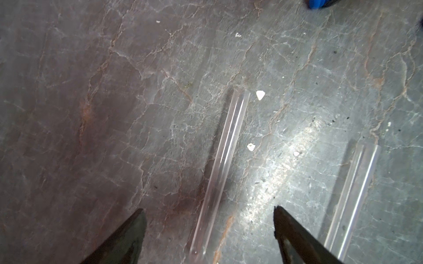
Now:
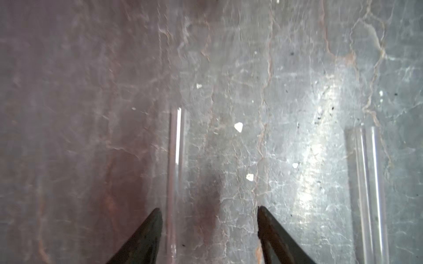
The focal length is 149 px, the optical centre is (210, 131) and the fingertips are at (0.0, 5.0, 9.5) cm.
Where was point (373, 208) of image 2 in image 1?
[344, 217]
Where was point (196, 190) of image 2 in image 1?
[192, 136]
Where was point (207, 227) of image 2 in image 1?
[188, 178]
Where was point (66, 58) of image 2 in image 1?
out of view
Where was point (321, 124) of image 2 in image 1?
[333, 127]
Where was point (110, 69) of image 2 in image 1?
out of view
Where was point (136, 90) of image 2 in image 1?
[168, 3]
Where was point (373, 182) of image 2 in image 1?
[353, 195]
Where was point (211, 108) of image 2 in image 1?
[241, 63]
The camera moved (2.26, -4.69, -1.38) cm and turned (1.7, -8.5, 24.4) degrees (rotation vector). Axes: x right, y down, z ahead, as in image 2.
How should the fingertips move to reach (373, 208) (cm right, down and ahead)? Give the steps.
Match in image 1: (344, 217)
Lens distortion: small
Corrected for the turn = (344, 217) rotated by (-1.7, 8.5, -24.4) degrees = (424, 158)
Parallax in x = 424 − 373 = 51 px
Pixels from centre = 424 − 210 = 214 px
Depth = (focal length × move right − pixels from centre × move ahead) ÷ parallax = (149 × 2.26 − 214 × (-1.38)) ÷ 51 = (336.74 − (-295.32)) ÷ 51 = 632.06 ÷ 51 = 12.4 cm
Right of the camera ≈ 13.6 cm
Down from the camera ≈ 6.0 cm
Offset = (right, down, depth) − fingertips = (13.6, 6.0, 12.4) − (0.0, 5.0, 9.5) = (13.6, 1.0, 2.9) cm
Would the fingertips close on that exact spot? no
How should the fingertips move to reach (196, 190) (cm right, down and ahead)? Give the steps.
Match in image 1: (192, 136)
Lens distortion: small, but non-square pixels can throw off triangulation
Depth by eye ≈ 15.8 cm
Right of the camera ≈ -1.5 cm
Down from the camera ≈ 5.8 cm
Offset = (right, down, depth) − fingertips = (-1.5, 5.8, 15.8) − (0.0, 5.0, 9.5) = (-1.5, 0.8, 6.3) cm
Would the fingertips close on that exact spot? no
